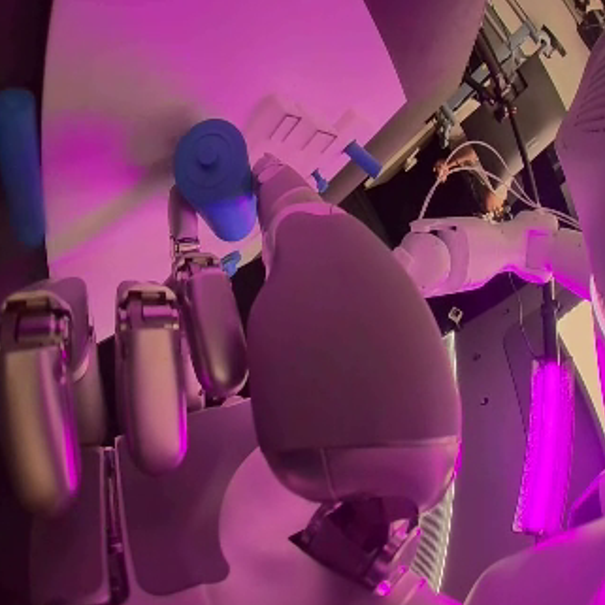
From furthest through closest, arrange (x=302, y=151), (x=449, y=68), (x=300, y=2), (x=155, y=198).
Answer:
1. (x=449, y=68)
2. (x=302, y=151)
3. (x=155, y=198)
4. (x=300, y=2)

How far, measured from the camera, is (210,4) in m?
0.054

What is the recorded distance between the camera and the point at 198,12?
2.10 inches

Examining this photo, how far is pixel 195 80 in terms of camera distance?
0.249 ft

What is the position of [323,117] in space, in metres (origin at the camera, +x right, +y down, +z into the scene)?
(0.021, -0.114, 0.179)

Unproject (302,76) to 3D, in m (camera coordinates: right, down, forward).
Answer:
(0.005, -0.101, 0.121)

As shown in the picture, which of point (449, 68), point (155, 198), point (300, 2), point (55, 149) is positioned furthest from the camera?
point (449, 68)

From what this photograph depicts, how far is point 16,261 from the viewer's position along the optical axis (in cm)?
7.3

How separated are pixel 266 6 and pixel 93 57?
0.065 metres

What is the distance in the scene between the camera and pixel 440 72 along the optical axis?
30.0 centimetres

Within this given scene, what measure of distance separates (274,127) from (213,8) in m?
0.071

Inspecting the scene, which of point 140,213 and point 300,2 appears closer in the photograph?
point 300,2

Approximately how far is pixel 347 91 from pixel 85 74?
0.181 m

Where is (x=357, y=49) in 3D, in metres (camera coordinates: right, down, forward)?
(0.043, -0.127, 0.132)

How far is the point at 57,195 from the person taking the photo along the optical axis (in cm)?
6.6

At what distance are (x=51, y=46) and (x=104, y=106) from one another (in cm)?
2.8

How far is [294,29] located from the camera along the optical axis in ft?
0.286

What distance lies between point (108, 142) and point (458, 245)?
1.633 feet

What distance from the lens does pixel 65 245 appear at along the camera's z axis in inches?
3.56

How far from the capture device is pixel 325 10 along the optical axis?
8.7 cm

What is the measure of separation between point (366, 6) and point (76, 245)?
19.5 centimetres

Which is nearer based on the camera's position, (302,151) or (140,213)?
(140,213)
